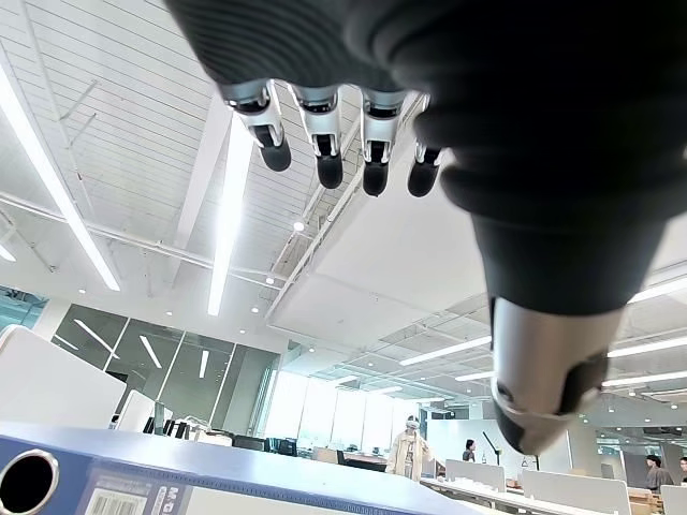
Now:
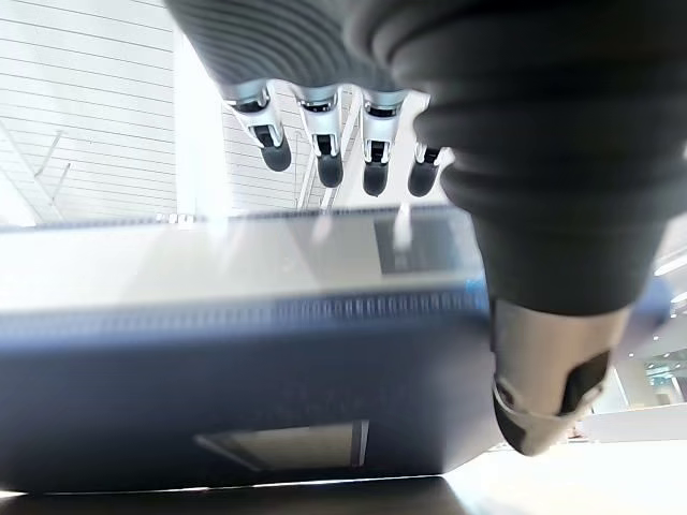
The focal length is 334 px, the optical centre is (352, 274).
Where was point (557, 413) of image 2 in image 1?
on the gripper
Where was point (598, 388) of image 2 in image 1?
on the gripper
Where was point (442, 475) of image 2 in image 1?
out of view
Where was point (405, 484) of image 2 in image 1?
out of view
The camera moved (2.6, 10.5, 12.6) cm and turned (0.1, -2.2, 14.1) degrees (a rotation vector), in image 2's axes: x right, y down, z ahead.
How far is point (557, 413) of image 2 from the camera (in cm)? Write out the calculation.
In image 1: it moves with the camera, so can't triangulate
Estimated depth ≈ 7.8 cm
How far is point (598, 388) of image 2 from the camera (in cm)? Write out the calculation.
In image 1: it moves with the camera, so can't triangulate
Estimated depth ≈ 7.5 cm
